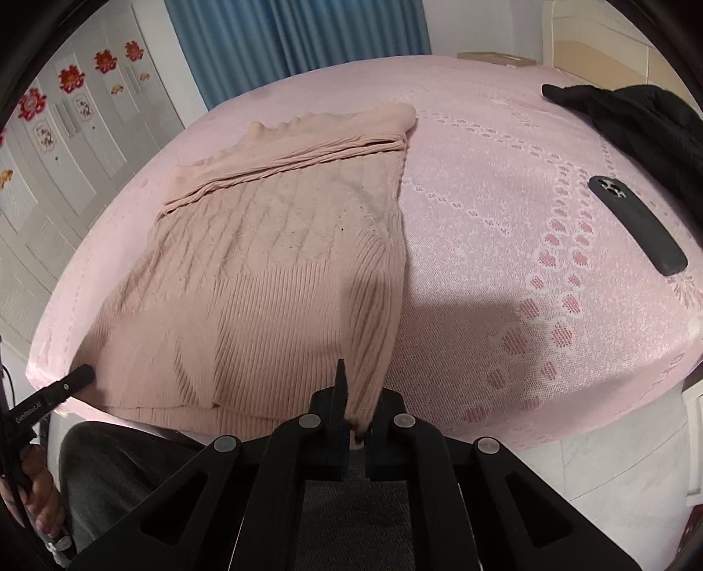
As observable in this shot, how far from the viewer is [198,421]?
12.6cm

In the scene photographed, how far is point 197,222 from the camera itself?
0.850ft

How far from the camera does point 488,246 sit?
0.559 ft

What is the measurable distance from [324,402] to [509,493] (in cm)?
6.5

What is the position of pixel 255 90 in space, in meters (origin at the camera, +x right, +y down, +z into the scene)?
(-0.558, -1.156, 1.089)

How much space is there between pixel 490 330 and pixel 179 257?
0.275 meters

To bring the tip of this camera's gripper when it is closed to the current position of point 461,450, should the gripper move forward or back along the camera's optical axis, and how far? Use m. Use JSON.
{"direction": "back", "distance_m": 0.063}

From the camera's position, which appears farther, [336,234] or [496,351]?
[336,234]

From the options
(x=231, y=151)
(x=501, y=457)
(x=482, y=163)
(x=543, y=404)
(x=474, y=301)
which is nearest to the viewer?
(x=501, y=457)

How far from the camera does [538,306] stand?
0.137 metres

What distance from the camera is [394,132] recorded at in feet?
0.865

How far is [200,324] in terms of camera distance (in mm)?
164

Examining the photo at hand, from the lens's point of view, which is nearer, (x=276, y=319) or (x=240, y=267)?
(x=276, y=319)

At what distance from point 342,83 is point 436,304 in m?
0.813

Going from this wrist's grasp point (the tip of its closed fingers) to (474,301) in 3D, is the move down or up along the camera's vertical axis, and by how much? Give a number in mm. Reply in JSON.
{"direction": "up", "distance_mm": 35}

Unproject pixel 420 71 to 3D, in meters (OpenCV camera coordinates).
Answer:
(0.202, -0.720, 0.614)

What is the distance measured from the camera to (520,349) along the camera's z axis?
12.6 centimetres

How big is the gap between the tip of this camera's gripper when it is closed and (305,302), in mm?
56

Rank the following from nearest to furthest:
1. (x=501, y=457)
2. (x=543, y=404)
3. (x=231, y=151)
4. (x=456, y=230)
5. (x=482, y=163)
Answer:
(x=501, y=457) < (x=543, y=404) < (x=456, y=230) < (x=482, y=163) < (x=231, y=151)

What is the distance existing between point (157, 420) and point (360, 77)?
0.958m

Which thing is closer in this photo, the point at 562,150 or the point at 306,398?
the point at 306,398

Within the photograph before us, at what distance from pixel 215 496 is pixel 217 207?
0.961 feet

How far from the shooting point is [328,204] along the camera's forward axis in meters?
0.220

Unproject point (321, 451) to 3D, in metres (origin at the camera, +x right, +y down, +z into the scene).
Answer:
(-0.010, 0.043, 0.068)

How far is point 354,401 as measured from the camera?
0.091m

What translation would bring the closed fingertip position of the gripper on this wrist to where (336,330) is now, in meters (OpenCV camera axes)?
(-0.011, -0.020, 0.011)

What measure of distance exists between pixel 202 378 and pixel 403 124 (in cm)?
33.5
